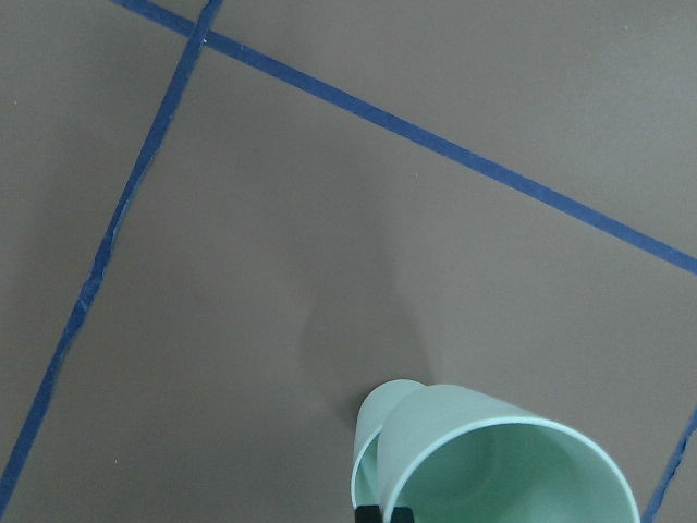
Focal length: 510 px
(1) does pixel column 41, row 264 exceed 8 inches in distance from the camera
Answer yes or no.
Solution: Yes
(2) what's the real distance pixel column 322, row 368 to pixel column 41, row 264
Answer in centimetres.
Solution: Roughly 18.2 centimetres
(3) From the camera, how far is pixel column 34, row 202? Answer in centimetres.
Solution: Roughly 30.3 centimetres
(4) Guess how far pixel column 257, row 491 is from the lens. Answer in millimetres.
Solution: Roughly 324 millimetres
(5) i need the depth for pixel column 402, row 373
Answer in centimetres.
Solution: Roughly 32.5 centimetres
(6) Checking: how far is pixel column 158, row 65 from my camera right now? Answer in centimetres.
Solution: Roughly 30.1 centimetres
